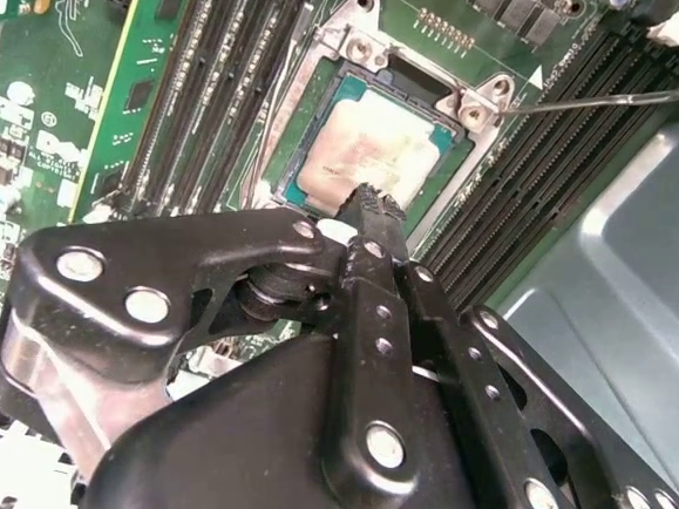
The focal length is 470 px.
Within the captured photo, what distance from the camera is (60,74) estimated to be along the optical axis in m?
0.159

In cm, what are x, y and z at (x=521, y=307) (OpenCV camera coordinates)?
(8.1, 2.4, 20.7)

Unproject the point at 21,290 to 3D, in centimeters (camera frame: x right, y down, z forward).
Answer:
(-4.3, 0.5, 6.3)

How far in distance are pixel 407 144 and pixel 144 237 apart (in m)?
0.110

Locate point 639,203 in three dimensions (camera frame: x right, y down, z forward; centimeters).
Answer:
(11.4, -1.9, 17.6)

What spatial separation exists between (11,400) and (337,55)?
0.434ft

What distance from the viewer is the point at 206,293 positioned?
93 millimetres

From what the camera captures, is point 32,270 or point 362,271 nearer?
point 32,270

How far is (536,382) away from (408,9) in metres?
0.119

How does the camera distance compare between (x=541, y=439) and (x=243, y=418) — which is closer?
(x=243, y=418)

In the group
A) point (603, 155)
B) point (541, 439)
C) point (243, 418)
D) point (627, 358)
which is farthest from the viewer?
point (603, 155)

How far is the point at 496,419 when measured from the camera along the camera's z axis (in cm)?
7.8

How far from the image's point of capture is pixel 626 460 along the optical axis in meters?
0.091

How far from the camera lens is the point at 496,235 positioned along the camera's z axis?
19.6cm

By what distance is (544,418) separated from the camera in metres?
0.101

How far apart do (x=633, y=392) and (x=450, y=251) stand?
83 mm

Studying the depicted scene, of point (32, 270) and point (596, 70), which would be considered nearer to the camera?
point (32, 270)

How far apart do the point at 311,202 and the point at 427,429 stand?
11.7 cm

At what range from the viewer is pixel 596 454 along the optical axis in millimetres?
90

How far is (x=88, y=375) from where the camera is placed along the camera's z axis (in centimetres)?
6.4

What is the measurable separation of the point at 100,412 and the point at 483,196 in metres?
0.159

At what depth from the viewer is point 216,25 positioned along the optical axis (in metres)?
0.149

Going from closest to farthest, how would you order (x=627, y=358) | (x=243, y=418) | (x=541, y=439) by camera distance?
(x=243, y=418), (x=541, y=439), (x=627, y=358)
